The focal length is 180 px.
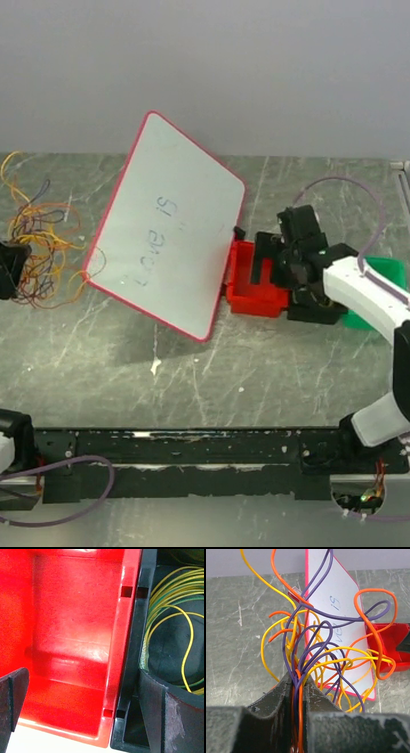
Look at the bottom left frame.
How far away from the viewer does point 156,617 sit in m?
0.189

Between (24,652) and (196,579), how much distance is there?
0.188 m

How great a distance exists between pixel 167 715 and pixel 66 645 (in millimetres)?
136

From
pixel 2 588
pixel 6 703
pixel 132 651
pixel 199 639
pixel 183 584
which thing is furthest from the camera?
pixel 199 639

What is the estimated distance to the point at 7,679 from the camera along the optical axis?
112 mm

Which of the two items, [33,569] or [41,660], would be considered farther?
[41,660]

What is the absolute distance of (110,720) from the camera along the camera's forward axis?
14.3cm

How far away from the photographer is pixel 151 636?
200 millimetres

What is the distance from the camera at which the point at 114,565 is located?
17.5 centimetres

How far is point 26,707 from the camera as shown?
17.1 cm

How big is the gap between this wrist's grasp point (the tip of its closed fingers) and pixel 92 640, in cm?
5.7

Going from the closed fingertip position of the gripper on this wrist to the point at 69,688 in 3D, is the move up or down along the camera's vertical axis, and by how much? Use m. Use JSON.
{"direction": "down", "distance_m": 0.024}

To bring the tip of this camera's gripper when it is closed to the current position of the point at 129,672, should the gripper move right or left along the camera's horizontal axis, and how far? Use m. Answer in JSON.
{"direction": "right", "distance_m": 0.036}

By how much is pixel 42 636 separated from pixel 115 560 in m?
0.109

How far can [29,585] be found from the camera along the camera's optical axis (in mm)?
188

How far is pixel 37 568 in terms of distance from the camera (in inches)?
7.36

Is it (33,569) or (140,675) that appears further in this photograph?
(33,569)

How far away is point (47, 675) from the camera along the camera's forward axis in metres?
0.216

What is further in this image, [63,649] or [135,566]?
[63,649]

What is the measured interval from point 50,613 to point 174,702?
15.5 cm

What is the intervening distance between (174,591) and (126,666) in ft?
0.312

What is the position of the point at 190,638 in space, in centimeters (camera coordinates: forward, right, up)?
(19.5, 9.0, 1.2)

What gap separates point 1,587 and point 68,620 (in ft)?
0.229

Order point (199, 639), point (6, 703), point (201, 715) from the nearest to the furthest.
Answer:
point (201, 715)
point (6, 703)
point (199, 639)

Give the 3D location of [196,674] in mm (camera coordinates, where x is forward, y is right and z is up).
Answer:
(205, 101, -25)

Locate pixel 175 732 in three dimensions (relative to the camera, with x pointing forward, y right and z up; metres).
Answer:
(0.085, 0.033, -0.037)

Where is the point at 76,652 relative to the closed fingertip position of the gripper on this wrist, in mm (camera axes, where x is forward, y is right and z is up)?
(55, -12, 16)
